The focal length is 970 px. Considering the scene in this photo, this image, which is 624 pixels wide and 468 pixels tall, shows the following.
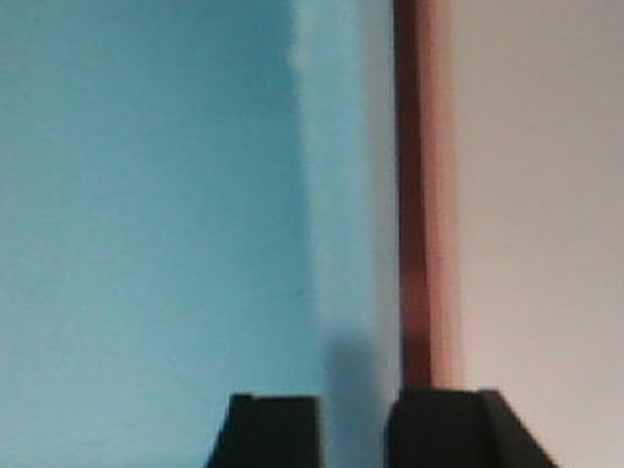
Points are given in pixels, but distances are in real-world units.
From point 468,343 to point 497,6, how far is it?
9.4 centimetres

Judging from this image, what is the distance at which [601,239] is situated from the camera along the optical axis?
10.22 inches

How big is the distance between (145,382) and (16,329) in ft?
0.097

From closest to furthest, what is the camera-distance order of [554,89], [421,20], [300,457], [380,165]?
[300,457] < [380,165] < [421,20] < [554,89]

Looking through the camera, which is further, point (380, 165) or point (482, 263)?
point (482, 263)

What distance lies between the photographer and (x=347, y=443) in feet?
0.341

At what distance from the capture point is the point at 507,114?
259mm

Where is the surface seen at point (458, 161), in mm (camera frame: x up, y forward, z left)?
(20, 264, -40)

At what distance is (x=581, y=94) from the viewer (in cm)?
25.2

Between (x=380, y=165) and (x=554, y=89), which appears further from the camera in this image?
(x=554, y=89)

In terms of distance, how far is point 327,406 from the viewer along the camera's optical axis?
0.109m

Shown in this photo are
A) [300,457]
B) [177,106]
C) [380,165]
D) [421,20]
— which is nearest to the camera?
[300,457]

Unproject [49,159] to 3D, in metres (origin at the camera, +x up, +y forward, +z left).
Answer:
(0.016, 0.206, 0.055)

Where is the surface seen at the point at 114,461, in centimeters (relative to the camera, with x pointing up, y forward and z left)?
(-4.9, 21.5, 4.3)

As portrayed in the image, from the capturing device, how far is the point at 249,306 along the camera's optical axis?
0.211 metres

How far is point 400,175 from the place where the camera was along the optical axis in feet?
0.739

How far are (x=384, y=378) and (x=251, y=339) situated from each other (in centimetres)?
10.1

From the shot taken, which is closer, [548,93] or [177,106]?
[177,106]

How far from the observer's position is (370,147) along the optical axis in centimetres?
13.8

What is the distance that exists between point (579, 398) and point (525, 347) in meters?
0.021

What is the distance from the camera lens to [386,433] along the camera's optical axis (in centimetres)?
10.3

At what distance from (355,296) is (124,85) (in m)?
0.100

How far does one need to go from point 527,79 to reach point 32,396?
14.5 centimetres
